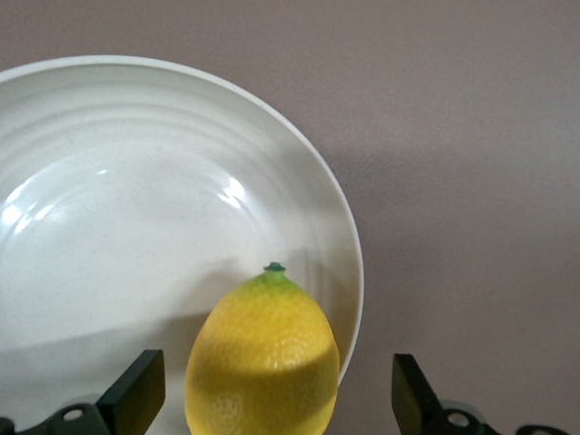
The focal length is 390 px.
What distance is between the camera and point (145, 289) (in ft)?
0.572

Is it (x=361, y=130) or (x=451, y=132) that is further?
(x=451, y=132)

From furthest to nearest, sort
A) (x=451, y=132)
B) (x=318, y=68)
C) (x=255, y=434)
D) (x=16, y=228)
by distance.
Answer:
1. (x=451, y=132)
2. (x=318, y=68)
3. (x=16, y=228)
4. (x=255, y=434)

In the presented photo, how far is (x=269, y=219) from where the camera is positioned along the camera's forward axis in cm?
18.7

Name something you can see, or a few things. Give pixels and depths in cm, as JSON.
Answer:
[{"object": "lemon", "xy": [263, 369], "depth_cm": 13.6}, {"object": "beige plate", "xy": [130, 211], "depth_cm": 16.9}]

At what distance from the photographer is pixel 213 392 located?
0.139 metres

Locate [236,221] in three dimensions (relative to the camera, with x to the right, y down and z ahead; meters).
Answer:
(-0.025, 0.002, 0.184)

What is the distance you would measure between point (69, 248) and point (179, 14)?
0.366 ft

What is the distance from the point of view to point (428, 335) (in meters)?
0.235

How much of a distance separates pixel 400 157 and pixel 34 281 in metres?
0.186

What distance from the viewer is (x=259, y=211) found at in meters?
0.186

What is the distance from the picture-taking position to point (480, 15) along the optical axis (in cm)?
22.8

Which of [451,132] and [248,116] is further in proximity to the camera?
[451,132]

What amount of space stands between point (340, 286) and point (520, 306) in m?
0.155

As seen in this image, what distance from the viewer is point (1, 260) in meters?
0.155

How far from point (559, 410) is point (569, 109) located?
224mm

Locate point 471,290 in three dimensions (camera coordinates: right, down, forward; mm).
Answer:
(117, 47, 244)

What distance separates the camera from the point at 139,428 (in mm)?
129
